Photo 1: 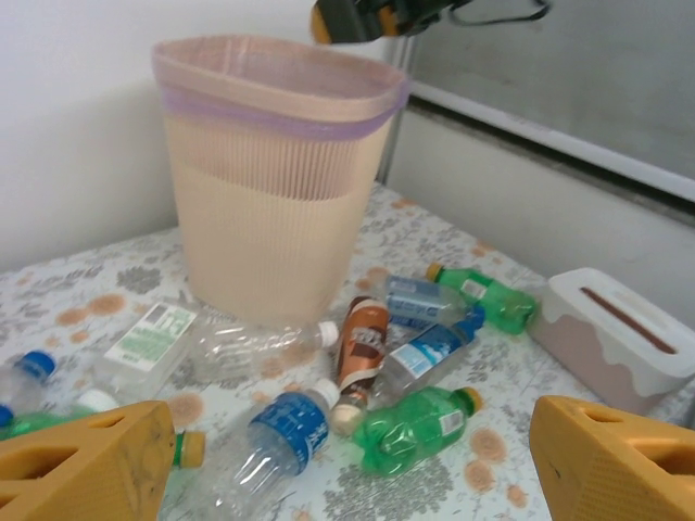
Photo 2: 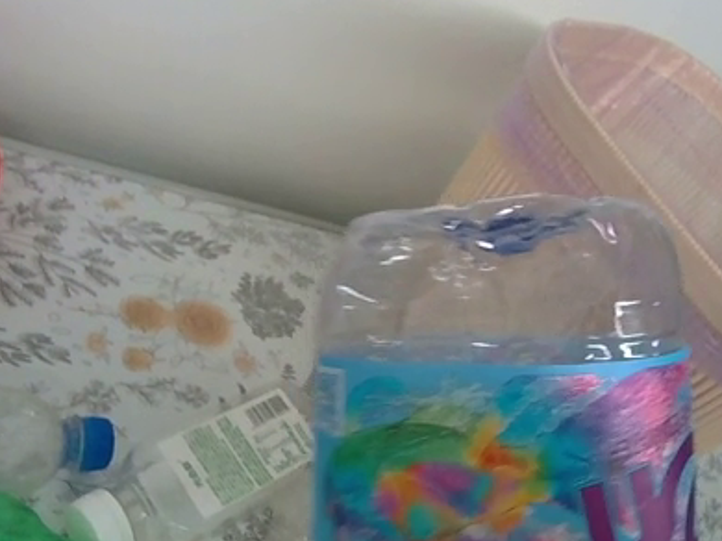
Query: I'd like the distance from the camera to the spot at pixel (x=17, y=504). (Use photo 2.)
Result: 36.0 centimeters.
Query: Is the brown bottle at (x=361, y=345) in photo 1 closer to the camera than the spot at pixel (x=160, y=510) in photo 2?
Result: No.
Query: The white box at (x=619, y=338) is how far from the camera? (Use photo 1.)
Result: 50.6 centimeters.
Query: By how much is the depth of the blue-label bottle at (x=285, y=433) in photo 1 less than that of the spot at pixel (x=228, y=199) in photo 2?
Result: 26.8 centimeters.
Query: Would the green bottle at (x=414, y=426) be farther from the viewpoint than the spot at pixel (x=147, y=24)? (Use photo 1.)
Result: No.
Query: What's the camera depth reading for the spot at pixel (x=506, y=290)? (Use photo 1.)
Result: 60.9 centimeters.
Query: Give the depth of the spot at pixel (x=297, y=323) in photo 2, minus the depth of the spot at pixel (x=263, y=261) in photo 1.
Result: 10.7 centimeters.
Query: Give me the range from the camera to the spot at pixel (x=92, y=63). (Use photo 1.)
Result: 54.1 centimeters.
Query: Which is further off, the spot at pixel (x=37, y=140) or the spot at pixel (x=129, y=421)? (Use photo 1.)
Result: The spot at pixel (x=37, y=140).
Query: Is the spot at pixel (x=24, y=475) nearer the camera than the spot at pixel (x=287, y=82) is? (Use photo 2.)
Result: Yes.
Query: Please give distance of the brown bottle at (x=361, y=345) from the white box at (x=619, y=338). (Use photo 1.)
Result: 31.2 centimeters.
